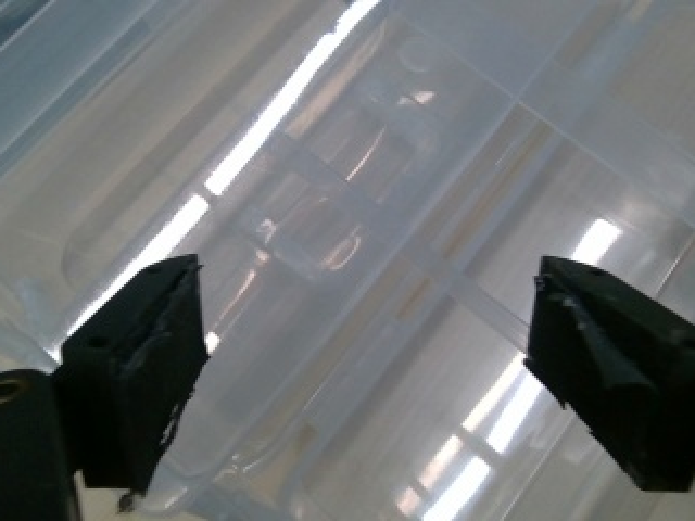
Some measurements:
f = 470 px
How much distance separates the camera from the spot at (44, 441), in cm? Leave out the unit. Answer: 5.5
Length of the straight line joining the spot at (448, 64) and the spot at (546, 55), in cm? Leave out the unit. Answer: 7.0
How long would a straight line from the spot at (494, 396) to the spot at (44, 441) be, in cm? Leave out the unit. Answer: 26.2
Along the viewing direction, how far away is the spot at (494, 396), in cm? Leave out the unit. Answer: 27.9
I'd like the distance from the camera to the spot at (546, 55). Give it in cm. Leave out the unit. Answer: 33.3
distance from camera to the spot at (61, 118), in cm? Leave out the unit. Answer: 29.7
